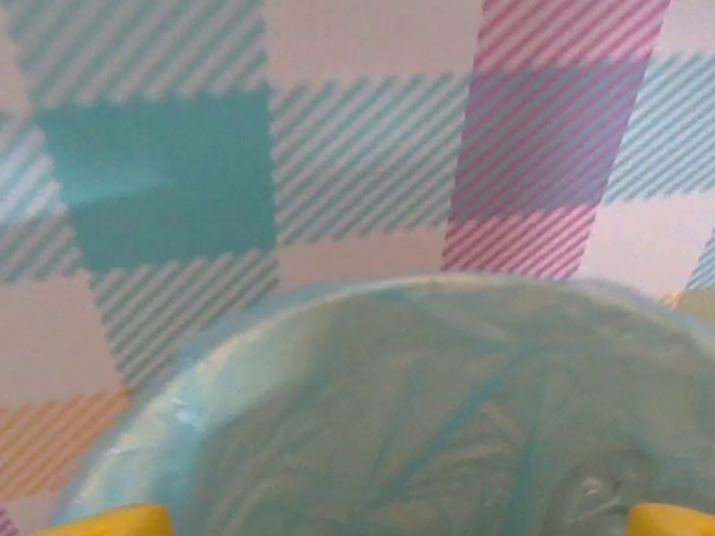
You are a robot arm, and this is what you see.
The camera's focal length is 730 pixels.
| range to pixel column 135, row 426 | 22.5 cm |
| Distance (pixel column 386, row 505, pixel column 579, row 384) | 12.9 cm |
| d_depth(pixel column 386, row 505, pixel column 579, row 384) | 7.2 cm |
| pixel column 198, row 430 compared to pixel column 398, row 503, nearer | pixel column 198, row 430 |
